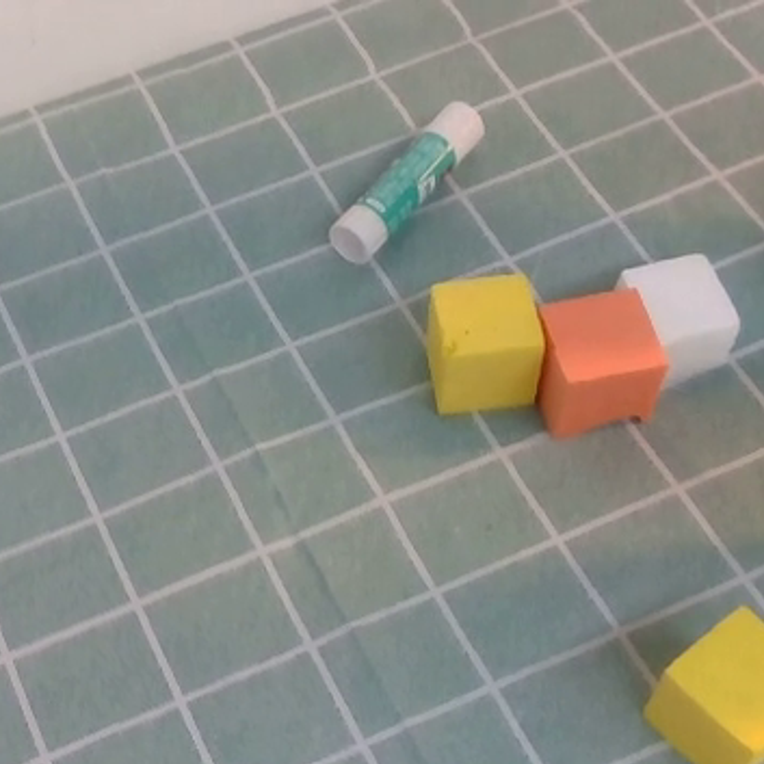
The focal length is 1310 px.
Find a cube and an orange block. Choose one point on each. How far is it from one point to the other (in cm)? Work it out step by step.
Cube: at (687, 304), depth ≈ 46.6 cm
Orange block: at (607, 358), depth ≈ 44.6 cm
Offset in the image plane ≈ 3.9 cm
Depth offset = 46.6 - 44.6 = 2.0 cm
Total distance = √(offset in the image plane² + depth offset²) = √(3.9² + 2.0²) = 4.4 cm
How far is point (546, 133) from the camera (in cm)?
55.3
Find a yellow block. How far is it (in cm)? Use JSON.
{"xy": [741, 691], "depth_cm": 38.5}
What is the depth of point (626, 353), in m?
0.447
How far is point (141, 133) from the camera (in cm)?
56.2
